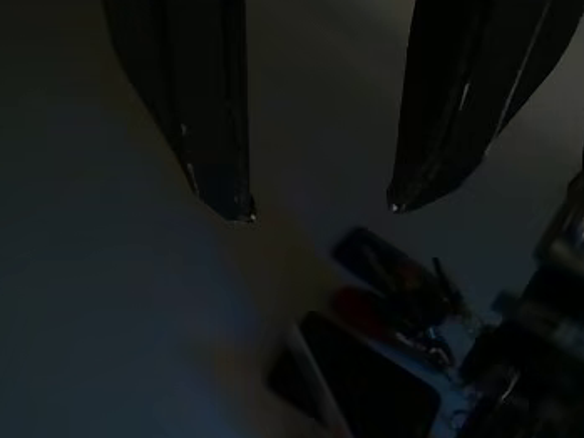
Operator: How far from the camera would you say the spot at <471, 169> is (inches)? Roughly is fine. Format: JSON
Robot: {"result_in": 4}
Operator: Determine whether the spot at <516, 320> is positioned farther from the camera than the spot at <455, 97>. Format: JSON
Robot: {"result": true}
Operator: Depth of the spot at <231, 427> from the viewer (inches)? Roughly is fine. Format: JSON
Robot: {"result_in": 14}
